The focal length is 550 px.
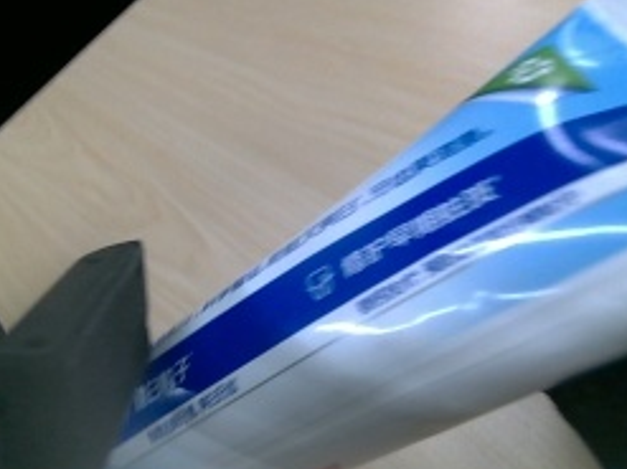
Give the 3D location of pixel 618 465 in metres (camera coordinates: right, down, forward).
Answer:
(0.045, 0.034, 0.084)

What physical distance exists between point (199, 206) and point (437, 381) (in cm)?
27.3

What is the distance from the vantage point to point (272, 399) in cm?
9.2

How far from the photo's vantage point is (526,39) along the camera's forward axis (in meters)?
0.322

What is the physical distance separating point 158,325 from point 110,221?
0.329 ft

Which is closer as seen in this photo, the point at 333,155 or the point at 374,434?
the point at 374,434

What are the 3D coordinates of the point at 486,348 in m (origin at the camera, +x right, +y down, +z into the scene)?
(0.020, 0.013, 0.065)

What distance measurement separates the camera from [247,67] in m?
0.400

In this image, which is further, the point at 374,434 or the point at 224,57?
the point at 224,57

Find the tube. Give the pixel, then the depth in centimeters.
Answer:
[458, 244], 6.9 centimeters

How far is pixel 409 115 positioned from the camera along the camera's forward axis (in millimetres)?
318

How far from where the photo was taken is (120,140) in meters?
0.405

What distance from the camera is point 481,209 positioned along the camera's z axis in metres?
0.071

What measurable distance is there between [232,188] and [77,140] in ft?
0.562

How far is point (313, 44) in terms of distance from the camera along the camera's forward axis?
389 millimetres

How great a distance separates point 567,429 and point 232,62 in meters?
0.327

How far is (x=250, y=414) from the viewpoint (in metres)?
0.094

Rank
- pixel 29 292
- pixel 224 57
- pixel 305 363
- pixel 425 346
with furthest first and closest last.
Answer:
pixel 224 57, pixel 29 292, pixel 305 363, pixel 425 346
